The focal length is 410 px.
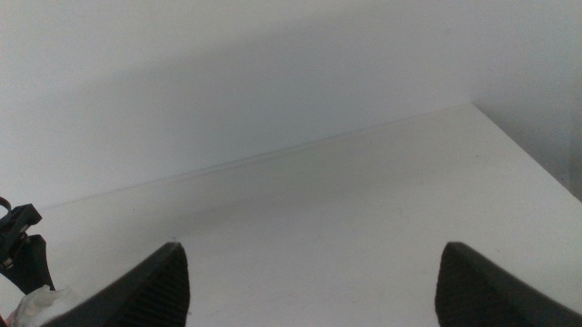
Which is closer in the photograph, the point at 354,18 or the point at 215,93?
the point at 354,18

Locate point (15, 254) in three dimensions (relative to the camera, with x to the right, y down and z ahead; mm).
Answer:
(-244, 81, 373)

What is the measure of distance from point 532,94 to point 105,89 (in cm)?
65.5

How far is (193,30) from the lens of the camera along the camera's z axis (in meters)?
0.59

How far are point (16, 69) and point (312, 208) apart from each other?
0.50 meters

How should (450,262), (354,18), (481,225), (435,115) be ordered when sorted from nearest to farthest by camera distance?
(450,262) → (481,225) → (354,18) → (435,115)

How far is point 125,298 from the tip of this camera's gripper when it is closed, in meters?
0.05

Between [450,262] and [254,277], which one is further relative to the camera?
[254,277]

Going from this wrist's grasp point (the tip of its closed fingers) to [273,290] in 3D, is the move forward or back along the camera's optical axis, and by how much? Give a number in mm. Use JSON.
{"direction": "forward", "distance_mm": 274}

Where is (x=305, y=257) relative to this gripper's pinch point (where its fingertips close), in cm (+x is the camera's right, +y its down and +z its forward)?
(1.3, 6.3, 30.4)

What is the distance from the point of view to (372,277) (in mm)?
372

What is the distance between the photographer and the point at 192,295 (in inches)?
16.44

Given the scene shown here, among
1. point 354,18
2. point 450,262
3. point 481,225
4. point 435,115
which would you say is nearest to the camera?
point 450,262

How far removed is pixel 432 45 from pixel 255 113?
0.28 metres

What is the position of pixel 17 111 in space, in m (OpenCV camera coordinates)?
(-0.425, -0.087, 0.656)

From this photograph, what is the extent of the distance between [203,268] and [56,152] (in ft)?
1.31

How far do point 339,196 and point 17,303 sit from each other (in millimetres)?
407

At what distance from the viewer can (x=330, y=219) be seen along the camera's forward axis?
47.0cm

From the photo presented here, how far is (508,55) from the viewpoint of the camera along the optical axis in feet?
1.98

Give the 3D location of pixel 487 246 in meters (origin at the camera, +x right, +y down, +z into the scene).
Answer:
(0.180, 0.072, 0.366)

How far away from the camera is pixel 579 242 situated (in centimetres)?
34.2

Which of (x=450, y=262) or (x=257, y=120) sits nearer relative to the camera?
(x=450, y=262)

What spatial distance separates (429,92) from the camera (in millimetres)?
631

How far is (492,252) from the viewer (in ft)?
1.17

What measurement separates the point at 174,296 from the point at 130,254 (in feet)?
1.49

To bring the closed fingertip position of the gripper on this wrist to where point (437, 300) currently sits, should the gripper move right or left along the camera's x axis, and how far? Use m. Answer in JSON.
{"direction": "right", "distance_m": 0.037}

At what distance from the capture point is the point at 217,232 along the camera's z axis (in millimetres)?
511
